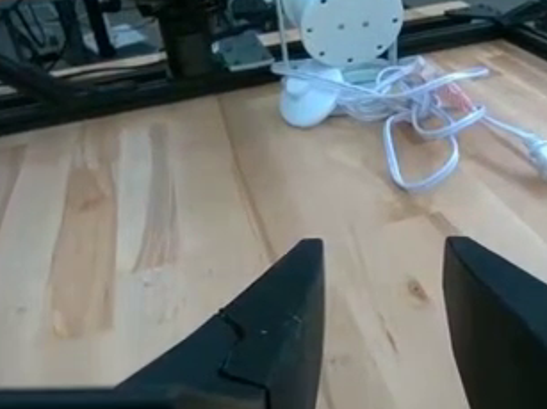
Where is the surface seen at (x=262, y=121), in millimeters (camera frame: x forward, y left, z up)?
(555, 9, 79)

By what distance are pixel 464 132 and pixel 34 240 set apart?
345 millimetres

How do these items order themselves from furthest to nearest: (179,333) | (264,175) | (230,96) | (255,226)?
(230,96) > (264,175) > (255,226) > (179,333)

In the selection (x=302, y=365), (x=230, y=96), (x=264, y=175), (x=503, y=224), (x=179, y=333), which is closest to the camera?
(x=302, y=365)

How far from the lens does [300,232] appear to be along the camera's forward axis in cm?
39.9

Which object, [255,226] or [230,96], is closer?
[255,226]

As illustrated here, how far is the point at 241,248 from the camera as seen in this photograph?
39.6 centimetres

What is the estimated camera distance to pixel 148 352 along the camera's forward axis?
12.99 inches

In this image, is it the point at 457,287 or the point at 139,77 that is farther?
the point at 139,77

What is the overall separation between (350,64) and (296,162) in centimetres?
10.9

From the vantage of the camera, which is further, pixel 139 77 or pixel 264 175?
pixel 139 77

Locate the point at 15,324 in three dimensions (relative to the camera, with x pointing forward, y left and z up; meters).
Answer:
(0.367, 0.151, -0.070)

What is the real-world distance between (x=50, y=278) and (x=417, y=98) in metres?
0.308

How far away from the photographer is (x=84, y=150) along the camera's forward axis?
560 mm

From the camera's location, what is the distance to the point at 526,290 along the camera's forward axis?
8.0 cm

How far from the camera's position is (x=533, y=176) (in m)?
0.412

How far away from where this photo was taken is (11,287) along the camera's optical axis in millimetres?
397

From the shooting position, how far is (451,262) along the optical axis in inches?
3.94

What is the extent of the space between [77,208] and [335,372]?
0.262m

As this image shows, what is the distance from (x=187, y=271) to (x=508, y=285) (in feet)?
1.038

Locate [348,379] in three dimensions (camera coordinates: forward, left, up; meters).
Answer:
(0.292, -0.038, -0.087)

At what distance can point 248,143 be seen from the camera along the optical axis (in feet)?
1.715

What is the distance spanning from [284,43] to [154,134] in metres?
0.152
